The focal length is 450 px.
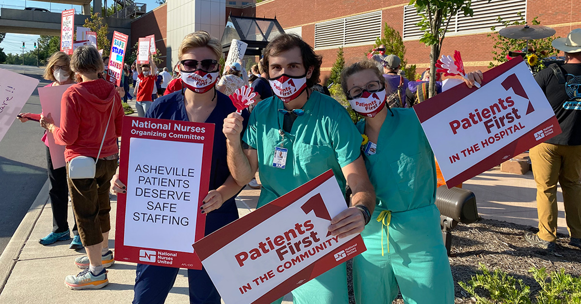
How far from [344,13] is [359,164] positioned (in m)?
25.4

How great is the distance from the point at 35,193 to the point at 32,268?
3.49 meters

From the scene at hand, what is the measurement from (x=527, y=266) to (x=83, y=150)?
4189 millimetres

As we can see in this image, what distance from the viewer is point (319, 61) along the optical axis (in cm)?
244

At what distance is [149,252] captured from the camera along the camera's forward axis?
2.43 metres

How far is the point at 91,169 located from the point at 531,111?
326cm

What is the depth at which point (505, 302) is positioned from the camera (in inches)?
126

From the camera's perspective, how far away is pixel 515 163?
342 inches

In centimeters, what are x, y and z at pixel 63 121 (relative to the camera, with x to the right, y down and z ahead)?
(-181, -25, 358)

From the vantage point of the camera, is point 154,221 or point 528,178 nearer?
point 154,221

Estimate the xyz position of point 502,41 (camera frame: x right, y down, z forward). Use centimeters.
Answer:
(685, -358, 1452)

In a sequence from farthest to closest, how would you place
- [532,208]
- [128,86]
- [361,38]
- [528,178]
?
[361,38], [128,86], [528,178], [532,208]

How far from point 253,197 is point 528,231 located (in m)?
3.68

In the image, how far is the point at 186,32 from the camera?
38688 millimetres

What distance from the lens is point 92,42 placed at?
10.4 meters

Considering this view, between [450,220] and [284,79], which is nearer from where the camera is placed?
[284,79]

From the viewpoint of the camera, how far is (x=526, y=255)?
453 cm

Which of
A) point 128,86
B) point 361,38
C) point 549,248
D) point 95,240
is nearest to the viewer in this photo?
point 95,240

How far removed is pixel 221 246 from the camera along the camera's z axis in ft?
6.60

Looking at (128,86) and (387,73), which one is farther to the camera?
(128,86)

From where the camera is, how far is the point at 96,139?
3848mm

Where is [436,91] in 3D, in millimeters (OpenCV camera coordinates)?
(1579, -657, 4859)

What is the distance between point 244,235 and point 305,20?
2927 centimetres
